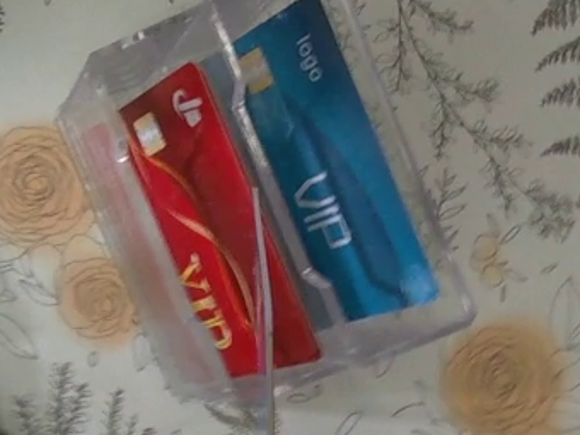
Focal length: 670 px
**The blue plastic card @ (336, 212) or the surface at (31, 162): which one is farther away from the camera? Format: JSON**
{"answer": "surface at (31, 162)"}

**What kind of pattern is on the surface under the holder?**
It has a pattern of orange flowers and dark leafy sprigs on a pale background.

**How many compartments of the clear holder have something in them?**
Two compartments have something in them.

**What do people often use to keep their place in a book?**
A bookmark

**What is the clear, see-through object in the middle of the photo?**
It is a clear plastic holder with compartments.

